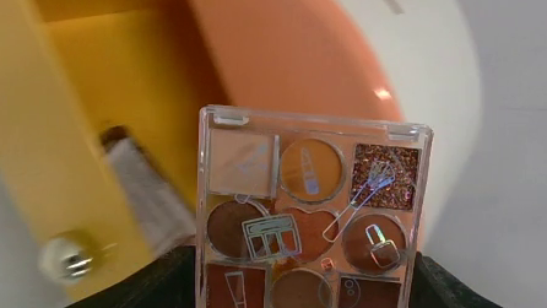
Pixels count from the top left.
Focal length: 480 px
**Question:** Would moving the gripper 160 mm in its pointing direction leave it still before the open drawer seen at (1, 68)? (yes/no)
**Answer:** No.

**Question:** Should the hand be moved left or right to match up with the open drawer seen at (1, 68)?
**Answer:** Left.

